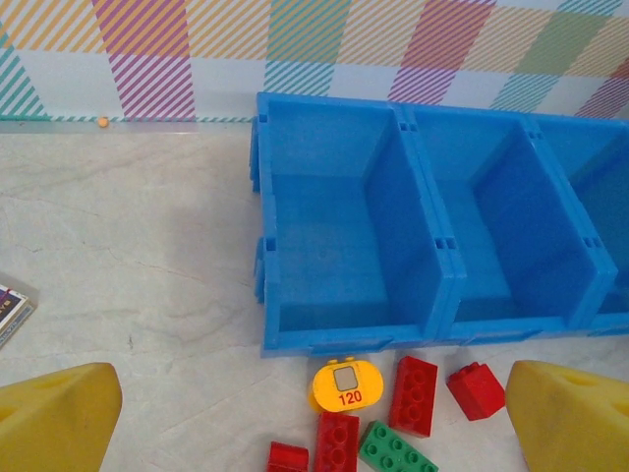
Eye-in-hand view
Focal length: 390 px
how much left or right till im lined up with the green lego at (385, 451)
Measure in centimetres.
right: 6.4 cm
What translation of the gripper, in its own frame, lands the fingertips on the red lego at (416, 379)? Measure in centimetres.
right: 10.0 cm, down: 20.4 cm and forward: 19.6 cm
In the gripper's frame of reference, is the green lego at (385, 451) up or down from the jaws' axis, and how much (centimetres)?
down: 23.2 cm
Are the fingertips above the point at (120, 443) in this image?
yes
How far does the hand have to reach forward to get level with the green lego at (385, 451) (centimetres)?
~14.3 cm
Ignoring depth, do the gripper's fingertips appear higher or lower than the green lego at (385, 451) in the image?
higher
